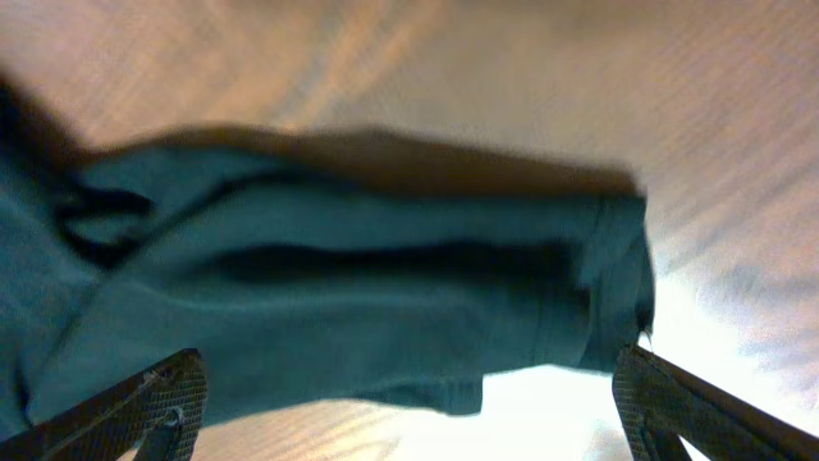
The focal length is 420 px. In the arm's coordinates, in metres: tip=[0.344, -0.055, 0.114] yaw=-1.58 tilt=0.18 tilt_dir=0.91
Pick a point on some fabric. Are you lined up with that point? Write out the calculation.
Fabric: pixel (342, 292)
Spot straight below the gripper: (441, 222)
Error right in the image ≈ -0.050 m
Error up in the image ≈ -0.037 m
Image right, in the arm's axes = (cos(yaw), sin(yaw)) = (cos(-1.58), sin(-1.58)) = (-0.009, -1.000)
Image up, in the arm's axes = (-sin(yaw), cos(yaw)) = (1.000, -0.009)
Move = error right × image right + error up × image up = -0.050 × (-0.009, -1.000) + (-0.037) × (1.000, -0.009) = (-0.037, 0.050) m
Goal = tip + move = (0.344, -0.055) + (-0.037, 0.050) = (0.307, -0.005) m
Distance to move = √((-0.037)² + 0.050²) = 0.062 m
Lined up (within 0.02 m)? 0.062 ≥ 0.02, so no
